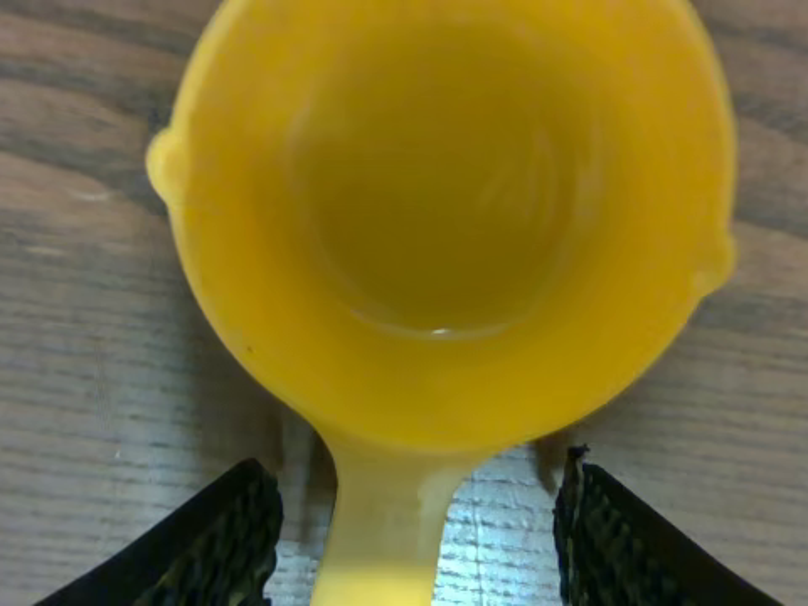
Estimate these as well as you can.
You point straight at the yellow scoop @ (441, 165) after moving 0.2 inches right and 2.1 inches up.
